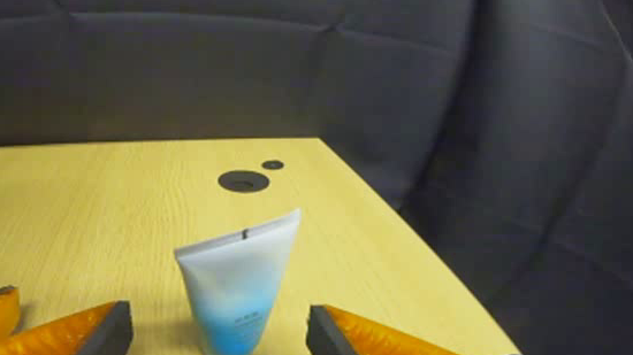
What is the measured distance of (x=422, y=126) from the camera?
2.003ft

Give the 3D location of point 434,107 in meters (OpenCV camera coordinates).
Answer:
(0.222, -0.142, 0.588)

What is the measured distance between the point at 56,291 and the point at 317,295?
7.22 inches

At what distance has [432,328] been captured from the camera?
227 mm

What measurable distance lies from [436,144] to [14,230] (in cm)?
68.6

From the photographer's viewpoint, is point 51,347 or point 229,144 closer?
point 51,347

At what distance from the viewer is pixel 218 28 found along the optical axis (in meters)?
0.356

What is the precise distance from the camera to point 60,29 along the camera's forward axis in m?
0.271

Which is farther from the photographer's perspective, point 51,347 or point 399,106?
point 399,106

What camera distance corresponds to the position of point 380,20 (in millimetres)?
428

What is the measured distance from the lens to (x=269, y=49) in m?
0.404

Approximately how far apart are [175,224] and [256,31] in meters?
0.271

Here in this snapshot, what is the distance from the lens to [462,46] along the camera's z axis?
1.685ft

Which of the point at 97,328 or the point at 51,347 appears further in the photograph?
the point at 97,328

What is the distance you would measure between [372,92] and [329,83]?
3.02 inches

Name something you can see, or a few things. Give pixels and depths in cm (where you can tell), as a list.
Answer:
- wooden table (124, 217): 26.8 cm
- white-and-blue tube (233, 291)

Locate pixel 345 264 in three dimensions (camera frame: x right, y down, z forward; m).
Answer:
(0.027, 0.080, 0.278)

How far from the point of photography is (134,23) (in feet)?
1.016
